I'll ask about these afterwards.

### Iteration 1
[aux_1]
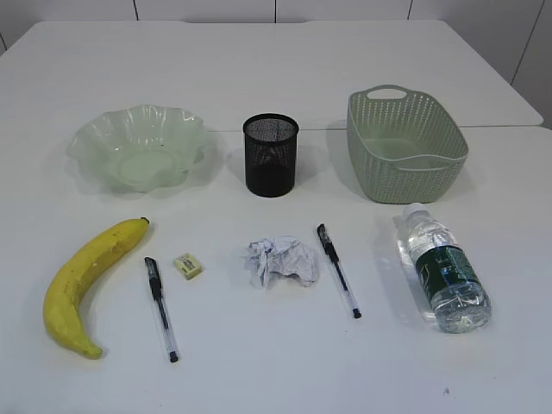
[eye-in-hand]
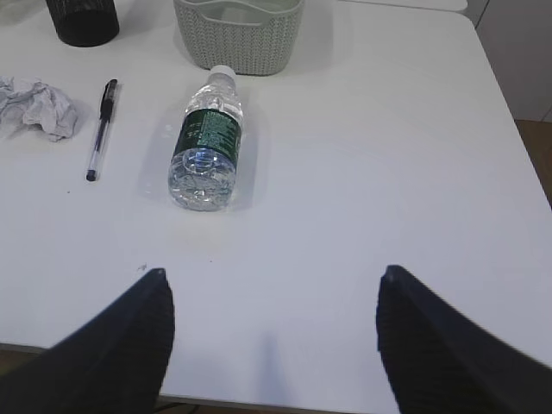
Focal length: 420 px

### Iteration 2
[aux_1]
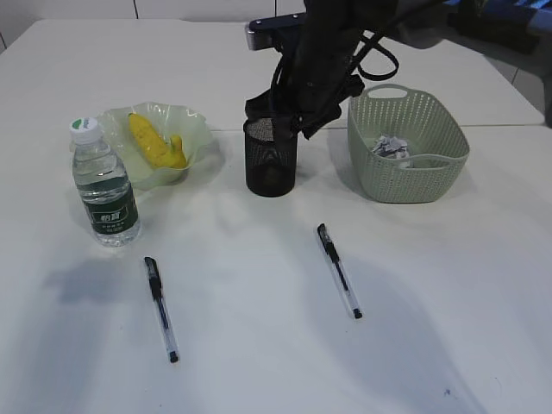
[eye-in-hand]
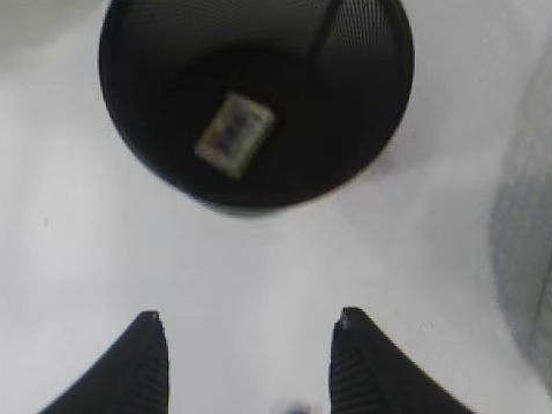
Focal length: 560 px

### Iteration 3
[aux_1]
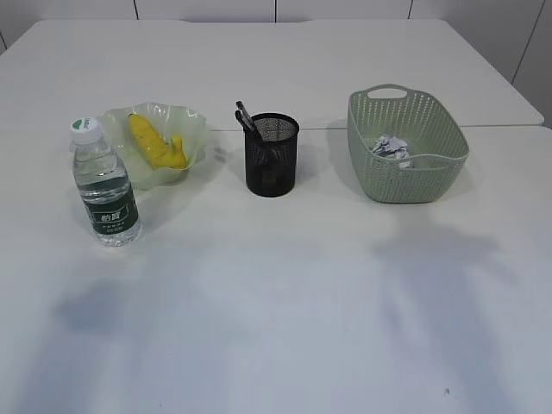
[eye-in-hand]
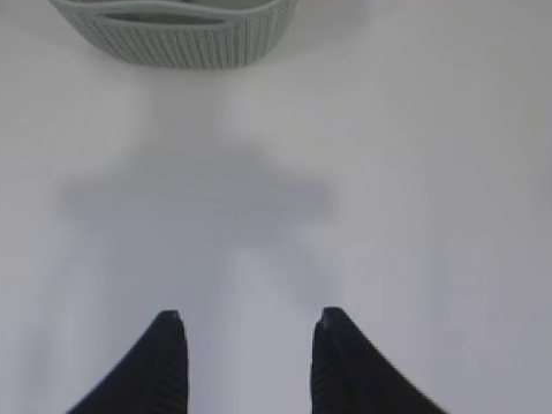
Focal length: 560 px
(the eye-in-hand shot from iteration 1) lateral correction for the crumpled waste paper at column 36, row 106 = left: 0.231 metres
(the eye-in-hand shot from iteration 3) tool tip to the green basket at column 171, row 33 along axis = 0.220 metres
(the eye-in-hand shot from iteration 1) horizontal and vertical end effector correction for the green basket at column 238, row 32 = left: 0.031 metres / up: 0.037 metres
